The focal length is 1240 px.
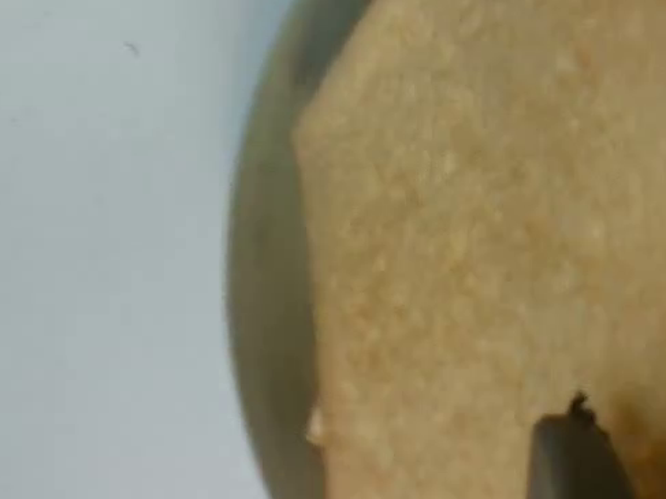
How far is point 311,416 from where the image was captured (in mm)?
251

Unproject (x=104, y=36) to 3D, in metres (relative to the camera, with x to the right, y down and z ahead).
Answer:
(-0.056, -0.053, 0.301)

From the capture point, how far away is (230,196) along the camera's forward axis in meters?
0.259

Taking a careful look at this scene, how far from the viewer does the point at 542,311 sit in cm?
13.6

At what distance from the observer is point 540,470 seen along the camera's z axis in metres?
0.102

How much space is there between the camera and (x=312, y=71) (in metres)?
0.254

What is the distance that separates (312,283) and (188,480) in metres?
0.059

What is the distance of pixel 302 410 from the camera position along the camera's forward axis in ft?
0.834

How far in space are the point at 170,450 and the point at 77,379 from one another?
0.109ft

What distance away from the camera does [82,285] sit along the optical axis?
0.301 metres

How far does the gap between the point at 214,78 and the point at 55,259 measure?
0.065m

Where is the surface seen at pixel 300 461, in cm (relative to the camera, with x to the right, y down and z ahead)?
(-0.7, 4.3, 25.1)

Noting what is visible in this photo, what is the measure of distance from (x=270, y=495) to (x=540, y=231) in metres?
0.127

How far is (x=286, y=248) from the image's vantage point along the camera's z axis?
0.848 feet

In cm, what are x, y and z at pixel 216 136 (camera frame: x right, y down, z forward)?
(-2.6, -2.6, 28.1)

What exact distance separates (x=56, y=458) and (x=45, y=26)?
0.358ft

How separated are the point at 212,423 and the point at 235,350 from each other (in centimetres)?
2.9

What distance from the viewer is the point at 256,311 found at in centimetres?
25.8
